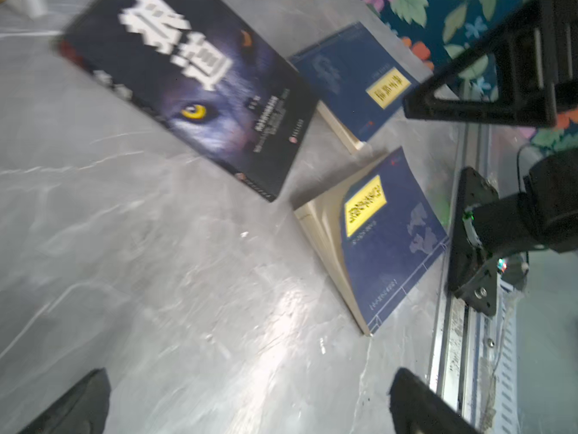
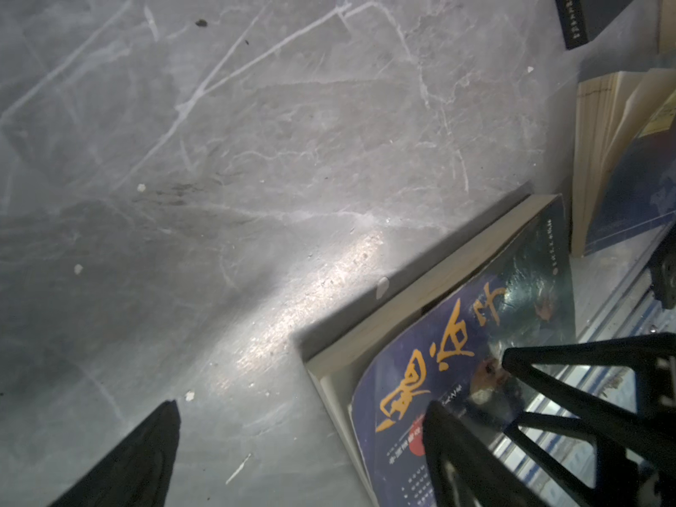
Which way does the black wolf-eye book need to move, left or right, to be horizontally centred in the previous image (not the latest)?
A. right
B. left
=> A
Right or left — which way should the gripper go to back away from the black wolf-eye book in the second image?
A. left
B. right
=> A
